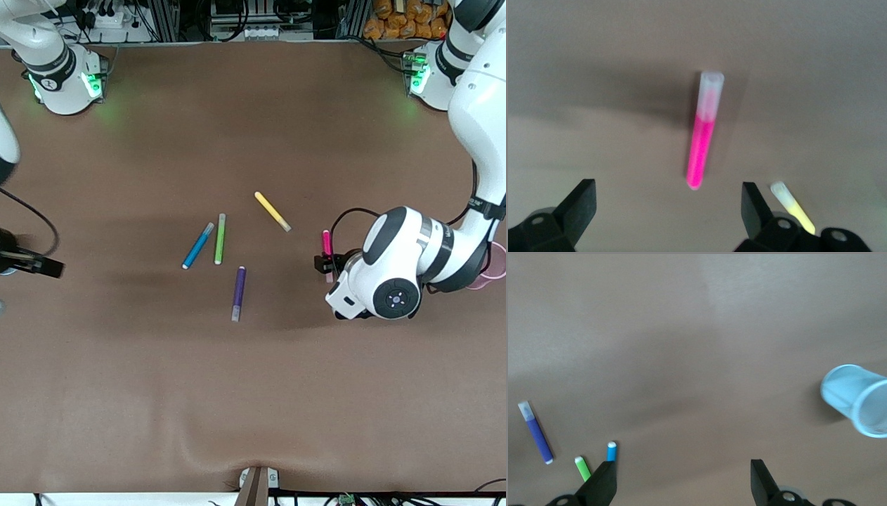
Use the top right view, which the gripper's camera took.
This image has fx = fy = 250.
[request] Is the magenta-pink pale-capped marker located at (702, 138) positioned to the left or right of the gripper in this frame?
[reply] Right
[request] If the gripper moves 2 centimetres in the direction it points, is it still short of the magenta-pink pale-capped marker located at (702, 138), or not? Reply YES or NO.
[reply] YES
